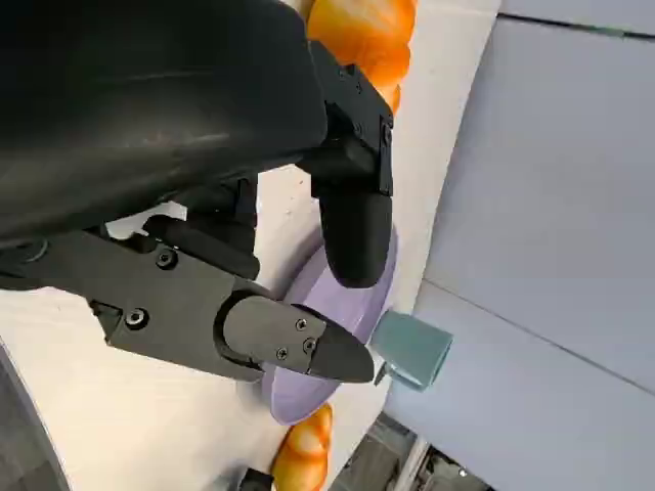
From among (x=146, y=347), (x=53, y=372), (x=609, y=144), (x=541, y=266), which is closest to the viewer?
(x=146, y=347)

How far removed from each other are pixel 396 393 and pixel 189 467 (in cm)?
65.5

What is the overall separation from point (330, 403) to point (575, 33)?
53.5 centimetres

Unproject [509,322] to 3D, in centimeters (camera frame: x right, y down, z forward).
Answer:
(27.7, 12.0, 63.3)

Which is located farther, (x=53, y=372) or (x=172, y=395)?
(x=172, y=395)

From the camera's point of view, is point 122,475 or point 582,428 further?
point 582,428

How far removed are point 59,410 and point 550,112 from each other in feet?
1.827

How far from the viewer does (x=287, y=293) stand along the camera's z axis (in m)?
0.307

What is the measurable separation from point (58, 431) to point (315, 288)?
204 millimetres

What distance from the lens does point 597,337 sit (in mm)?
552

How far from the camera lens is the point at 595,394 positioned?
58.3 cm

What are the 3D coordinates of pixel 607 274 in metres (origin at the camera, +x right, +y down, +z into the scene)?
(0.355, 0.036, 0.516)

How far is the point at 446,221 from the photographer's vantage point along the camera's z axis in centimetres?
63.9

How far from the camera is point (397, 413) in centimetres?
89.2

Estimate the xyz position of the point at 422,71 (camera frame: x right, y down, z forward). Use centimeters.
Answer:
(8.3, -16.4, 37.2)

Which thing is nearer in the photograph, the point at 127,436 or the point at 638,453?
the point at 127,436

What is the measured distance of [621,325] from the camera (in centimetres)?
52.7

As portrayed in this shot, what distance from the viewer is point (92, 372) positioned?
17.6 cm

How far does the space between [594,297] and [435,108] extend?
1.104ft

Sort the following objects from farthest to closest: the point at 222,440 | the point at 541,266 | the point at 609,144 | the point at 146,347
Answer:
the point at 541,266, the point at 609,144, the point at 222,440, the point at 146,347

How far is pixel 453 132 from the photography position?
55.3cm

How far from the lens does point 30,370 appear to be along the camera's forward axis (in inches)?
5.87

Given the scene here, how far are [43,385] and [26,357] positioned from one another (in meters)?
0.017
